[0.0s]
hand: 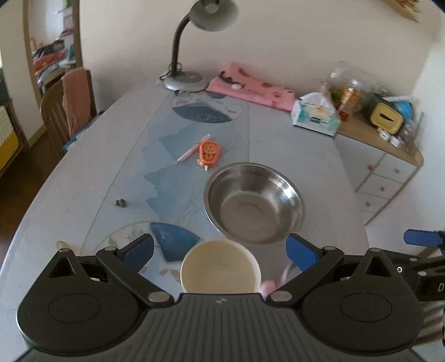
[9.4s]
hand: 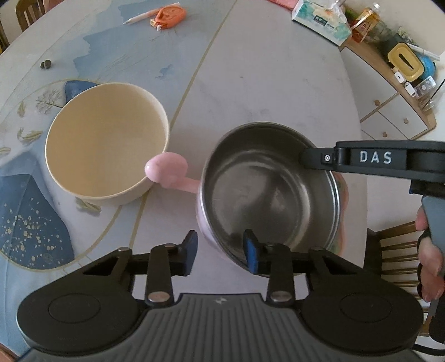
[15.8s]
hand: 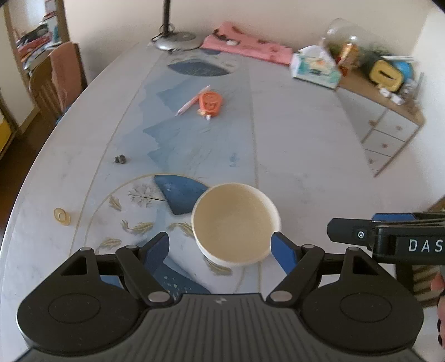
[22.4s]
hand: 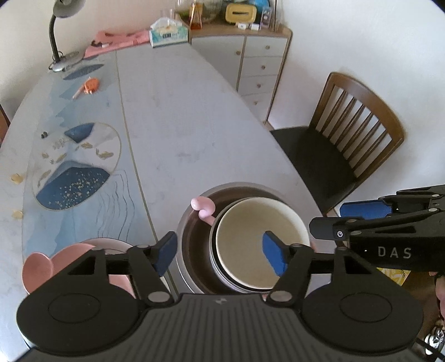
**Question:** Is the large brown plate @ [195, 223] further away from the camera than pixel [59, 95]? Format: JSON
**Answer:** {"result": false}

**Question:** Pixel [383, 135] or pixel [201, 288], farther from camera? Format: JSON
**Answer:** {"result": "pixel [383, 135]"}

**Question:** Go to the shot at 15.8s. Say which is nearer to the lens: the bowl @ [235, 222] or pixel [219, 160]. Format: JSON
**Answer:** {"result": "bowl @ [235, 222]"}

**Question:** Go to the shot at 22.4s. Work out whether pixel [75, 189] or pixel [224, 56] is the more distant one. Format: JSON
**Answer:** {"result": "pixel [224, 56]"}

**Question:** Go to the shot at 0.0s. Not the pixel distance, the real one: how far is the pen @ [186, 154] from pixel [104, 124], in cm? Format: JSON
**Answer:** {"result_cm": 30}

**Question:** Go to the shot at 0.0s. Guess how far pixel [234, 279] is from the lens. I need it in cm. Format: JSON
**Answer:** {"result_cm": 30}

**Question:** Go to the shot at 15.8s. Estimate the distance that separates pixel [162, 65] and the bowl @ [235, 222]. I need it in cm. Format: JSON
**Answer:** {"result_cm": 55}

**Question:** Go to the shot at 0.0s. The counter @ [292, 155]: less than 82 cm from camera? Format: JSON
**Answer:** {"result": true}

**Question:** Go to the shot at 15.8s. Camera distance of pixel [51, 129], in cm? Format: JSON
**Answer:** {"result_cm": 70}

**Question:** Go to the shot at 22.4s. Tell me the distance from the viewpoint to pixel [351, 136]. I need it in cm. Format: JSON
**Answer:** {"result_cm": 85}

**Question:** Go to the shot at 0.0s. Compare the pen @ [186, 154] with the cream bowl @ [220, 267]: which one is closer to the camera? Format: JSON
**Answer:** {"result": "cream bowl"}

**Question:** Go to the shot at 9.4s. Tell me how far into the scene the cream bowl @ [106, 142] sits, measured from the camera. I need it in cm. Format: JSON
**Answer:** {"result_cm": 20}

